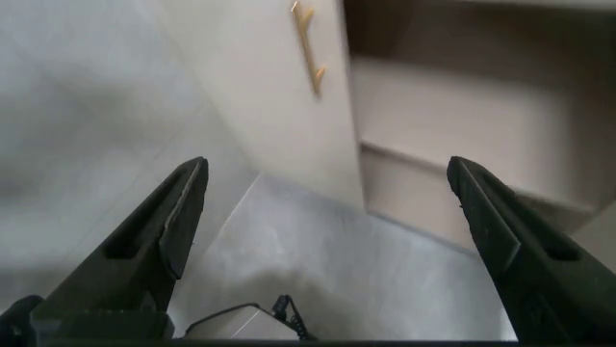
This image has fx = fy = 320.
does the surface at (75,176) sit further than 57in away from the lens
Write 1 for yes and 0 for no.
0
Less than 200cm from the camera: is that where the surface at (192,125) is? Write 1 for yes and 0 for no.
1
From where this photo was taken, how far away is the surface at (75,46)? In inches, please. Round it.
21
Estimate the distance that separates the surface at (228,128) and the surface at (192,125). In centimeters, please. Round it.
11
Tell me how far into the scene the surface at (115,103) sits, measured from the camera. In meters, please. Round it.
0.63
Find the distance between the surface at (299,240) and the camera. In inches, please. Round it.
39
